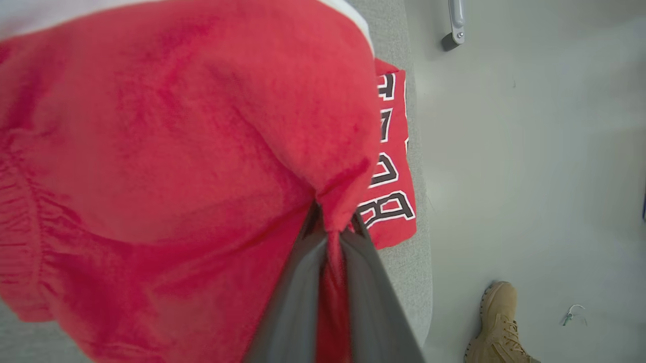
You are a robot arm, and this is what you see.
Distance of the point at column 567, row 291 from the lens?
0.911 m, roughly.
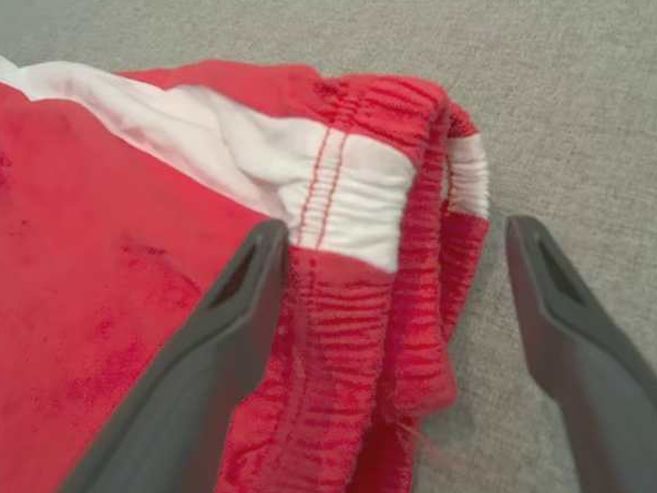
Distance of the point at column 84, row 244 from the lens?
0.186 m, roughly.
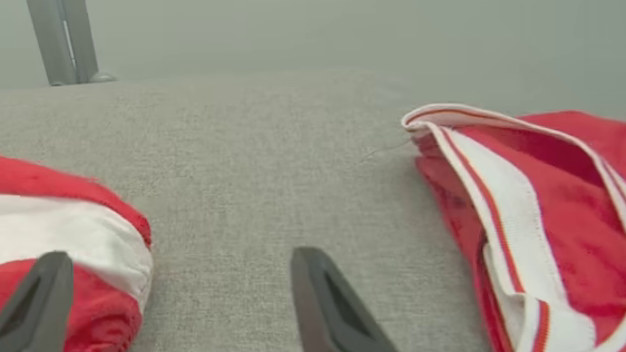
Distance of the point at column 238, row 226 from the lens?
0.251 m, roughly.
